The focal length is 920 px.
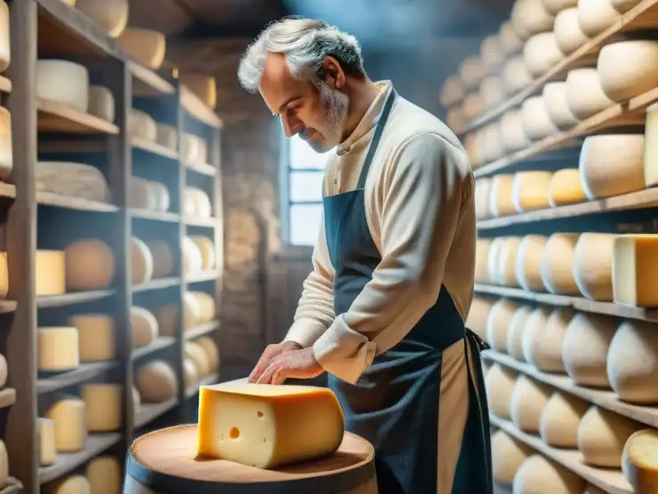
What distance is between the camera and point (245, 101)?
266 inches

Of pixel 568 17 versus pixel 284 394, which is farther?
pixel 568 17

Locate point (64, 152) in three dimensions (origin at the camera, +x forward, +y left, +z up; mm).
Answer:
(4352, 1240, 444)

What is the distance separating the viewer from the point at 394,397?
1.94 metres

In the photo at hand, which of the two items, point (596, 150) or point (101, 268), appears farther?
point (101, 268)

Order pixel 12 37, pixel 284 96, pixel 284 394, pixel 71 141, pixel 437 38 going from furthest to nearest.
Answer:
pixel 437 38 → pixel 71 141 → pixel 12 37 → pixel 284 96 → pixel 284 394

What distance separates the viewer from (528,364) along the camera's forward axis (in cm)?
422

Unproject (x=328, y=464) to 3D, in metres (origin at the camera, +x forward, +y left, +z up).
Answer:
(1.63, 0.00, -0.38)

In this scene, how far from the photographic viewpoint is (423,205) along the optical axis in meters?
1.83

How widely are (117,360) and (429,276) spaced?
2.79 metres

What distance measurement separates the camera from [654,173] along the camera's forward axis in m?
2.74

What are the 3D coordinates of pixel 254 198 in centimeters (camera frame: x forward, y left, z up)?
(670, 54, 35)

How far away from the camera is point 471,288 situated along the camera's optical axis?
2.06 m

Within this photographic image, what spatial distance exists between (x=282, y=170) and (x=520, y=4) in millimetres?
2858

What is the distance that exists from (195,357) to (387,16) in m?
2.57

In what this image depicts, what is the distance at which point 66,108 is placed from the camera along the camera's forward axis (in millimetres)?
3549

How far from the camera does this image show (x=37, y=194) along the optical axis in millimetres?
3258

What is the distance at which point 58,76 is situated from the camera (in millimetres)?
3733

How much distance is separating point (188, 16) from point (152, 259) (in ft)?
7.40

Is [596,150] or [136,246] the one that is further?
[136,246]

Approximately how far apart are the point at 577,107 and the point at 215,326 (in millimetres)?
3434

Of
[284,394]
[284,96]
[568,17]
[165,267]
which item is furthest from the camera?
[165,267]

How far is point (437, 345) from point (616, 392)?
1.39m
